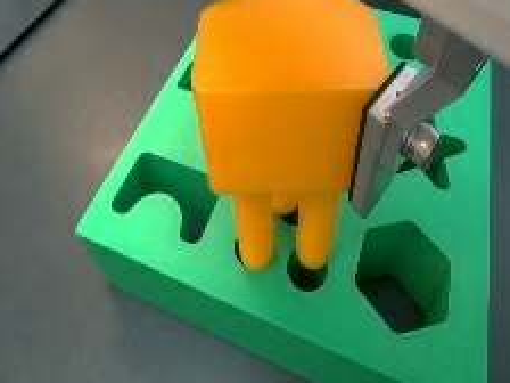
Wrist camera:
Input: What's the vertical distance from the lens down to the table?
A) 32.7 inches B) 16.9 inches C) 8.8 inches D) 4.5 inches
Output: C
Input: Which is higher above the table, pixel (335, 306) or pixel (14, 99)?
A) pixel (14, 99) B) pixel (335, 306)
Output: B
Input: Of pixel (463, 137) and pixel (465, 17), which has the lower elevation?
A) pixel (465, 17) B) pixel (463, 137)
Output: B
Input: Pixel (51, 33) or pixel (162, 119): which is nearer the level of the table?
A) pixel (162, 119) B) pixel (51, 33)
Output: B
